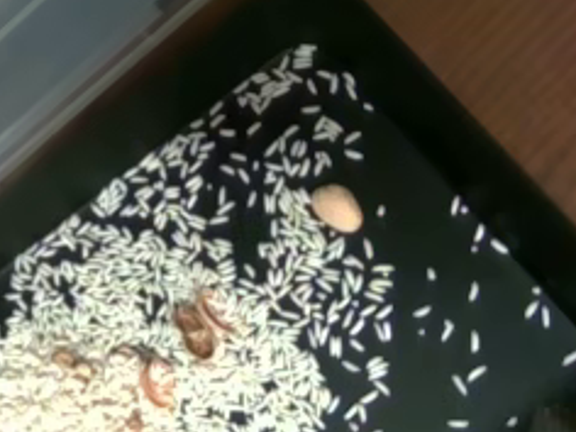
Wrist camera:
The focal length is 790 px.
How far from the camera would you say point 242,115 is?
29.7 cm
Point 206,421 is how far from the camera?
27.9 cm
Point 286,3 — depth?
29.7 cm
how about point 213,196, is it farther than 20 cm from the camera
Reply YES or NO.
YES
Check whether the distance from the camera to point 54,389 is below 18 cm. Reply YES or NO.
NO
